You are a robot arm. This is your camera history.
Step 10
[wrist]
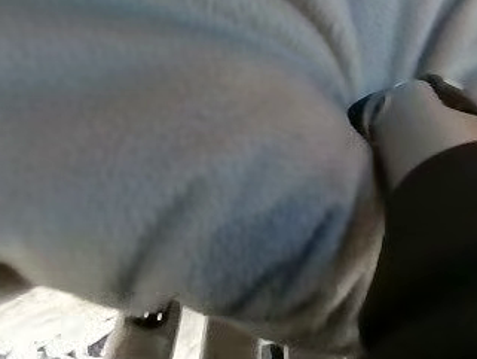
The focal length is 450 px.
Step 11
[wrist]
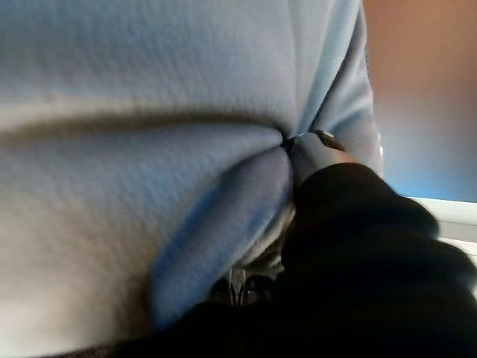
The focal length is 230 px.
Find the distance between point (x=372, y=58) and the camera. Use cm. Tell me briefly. Roughly 55.1 cm.
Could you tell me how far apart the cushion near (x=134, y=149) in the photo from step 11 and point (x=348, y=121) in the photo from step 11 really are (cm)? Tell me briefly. 9.4 cm
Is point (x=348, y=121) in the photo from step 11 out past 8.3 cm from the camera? yes
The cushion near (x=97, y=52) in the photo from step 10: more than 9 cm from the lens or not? no
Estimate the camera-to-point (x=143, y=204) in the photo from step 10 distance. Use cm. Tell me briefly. Estimated at 6.9 cm.
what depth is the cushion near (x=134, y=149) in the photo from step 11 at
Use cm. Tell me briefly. It's about 5.2 cm away.
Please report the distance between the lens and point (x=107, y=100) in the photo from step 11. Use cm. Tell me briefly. I'd say 4.8 cm.
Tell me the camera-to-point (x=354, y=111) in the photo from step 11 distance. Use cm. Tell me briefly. Around 10.4 cm.
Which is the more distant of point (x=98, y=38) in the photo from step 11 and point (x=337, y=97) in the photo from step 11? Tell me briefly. Point (x=337, y=97) in the photo from step 11.
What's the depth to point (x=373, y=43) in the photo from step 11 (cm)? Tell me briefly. About 55.2 cm.
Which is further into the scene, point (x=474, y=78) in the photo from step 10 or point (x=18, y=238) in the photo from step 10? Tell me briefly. My answer is point (x=474, y=78) in the photo from step 10.
